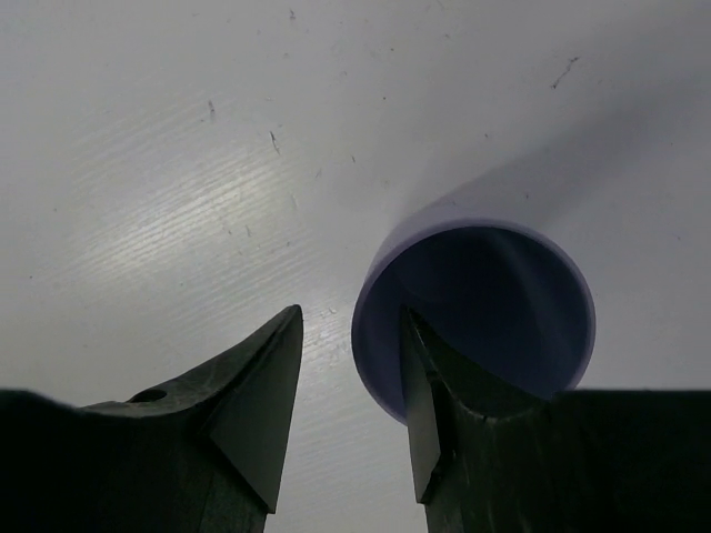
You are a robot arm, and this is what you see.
- camera range to the point at (364, 508): 289 millimeters
- camera range to the point at (421, 478): 98 millimeters
- camera range to the upright lavender cup at (489, 293): 212 millimeters
